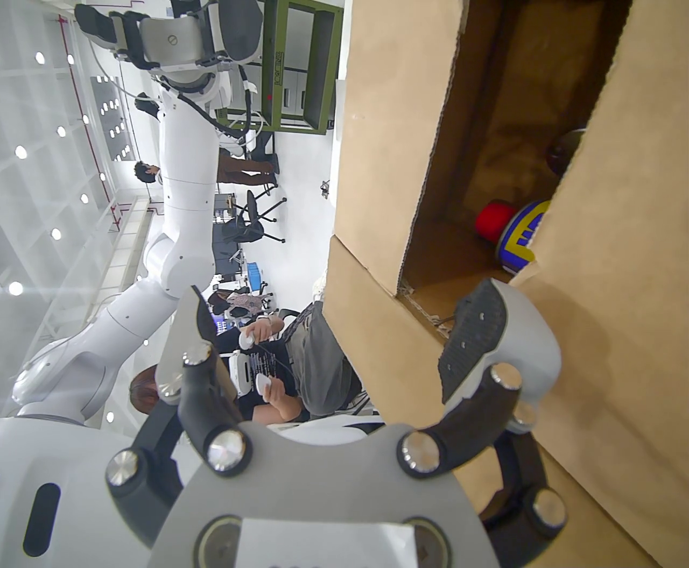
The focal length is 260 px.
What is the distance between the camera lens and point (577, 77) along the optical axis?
0.176 metres

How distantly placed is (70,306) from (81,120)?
11.458 feet

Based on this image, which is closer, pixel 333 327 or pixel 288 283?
pixel 333 327

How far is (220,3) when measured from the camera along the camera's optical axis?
0.685 feet

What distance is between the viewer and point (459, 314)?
0.325ft

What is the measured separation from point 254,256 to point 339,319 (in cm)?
471.3

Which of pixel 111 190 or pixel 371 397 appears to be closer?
pixel 371 397

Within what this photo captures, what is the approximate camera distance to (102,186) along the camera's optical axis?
4883mm

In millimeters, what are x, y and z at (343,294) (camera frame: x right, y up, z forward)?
(5, -20, 269)

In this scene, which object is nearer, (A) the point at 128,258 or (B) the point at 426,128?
(B) the point at 426,128

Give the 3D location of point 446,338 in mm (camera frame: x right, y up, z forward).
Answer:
(67, -39, 157)

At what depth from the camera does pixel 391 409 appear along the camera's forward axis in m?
0.215

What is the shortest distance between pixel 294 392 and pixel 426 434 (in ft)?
3.623

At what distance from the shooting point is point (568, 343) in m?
0.090

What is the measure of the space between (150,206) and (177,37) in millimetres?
6382

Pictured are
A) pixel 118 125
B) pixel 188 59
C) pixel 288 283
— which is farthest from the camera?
pixel 118 125

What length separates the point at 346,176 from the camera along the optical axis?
21.8cm

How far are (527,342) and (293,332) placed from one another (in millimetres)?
1137

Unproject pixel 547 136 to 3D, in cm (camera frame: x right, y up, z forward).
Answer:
(18.1, 12.1, 20.6)

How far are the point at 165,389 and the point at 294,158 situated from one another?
2800mm

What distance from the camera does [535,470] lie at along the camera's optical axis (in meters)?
0.063

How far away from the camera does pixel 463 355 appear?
8.6 centimetres

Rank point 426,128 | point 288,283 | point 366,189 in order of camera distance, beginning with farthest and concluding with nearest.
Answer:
1. point 288,283
2. point 366,189
3. point 426,128
